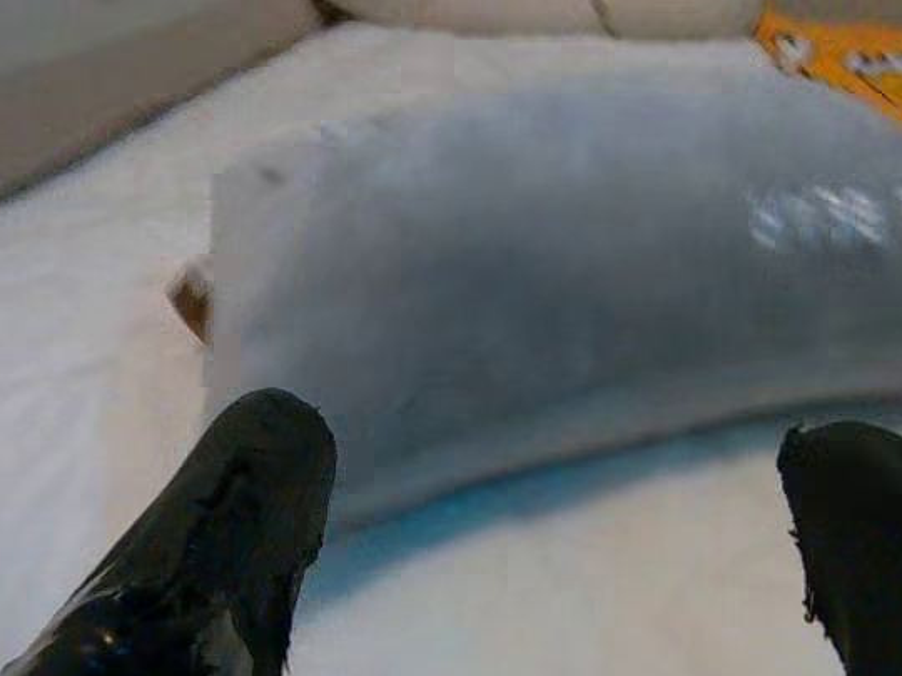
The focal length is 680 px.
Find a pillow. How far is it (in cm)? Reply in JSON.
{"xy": [528, 277], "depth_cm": 24.4}
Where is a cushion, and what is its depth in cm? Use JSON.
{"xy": [702, 15], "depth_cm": 100.4}
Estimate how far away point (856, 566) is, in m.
0.082
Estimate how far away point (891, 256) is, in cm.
28.1
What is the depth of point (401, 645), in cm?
24.5
